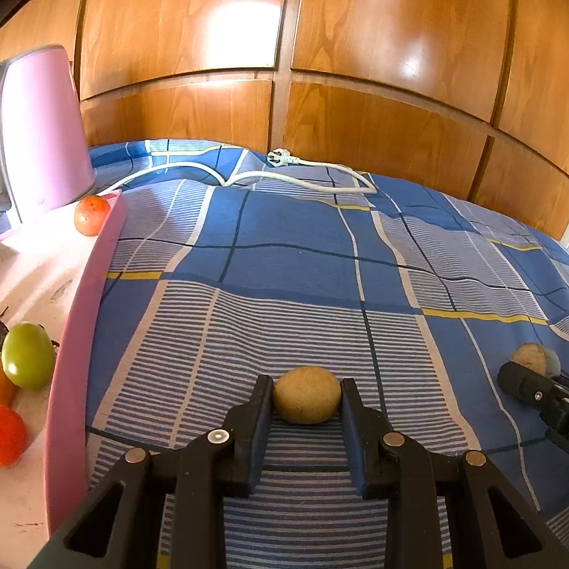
Q1. After exchanging the two side halves of this picture, would the right half contain the part of the pink tray at (78, 341)? Format: JSON
A1. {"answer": "yes"}

Q2. Is the pink tray at (78, 341) closest to the left or right edge of the photo? Format: JSON
A2. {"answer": "left"}

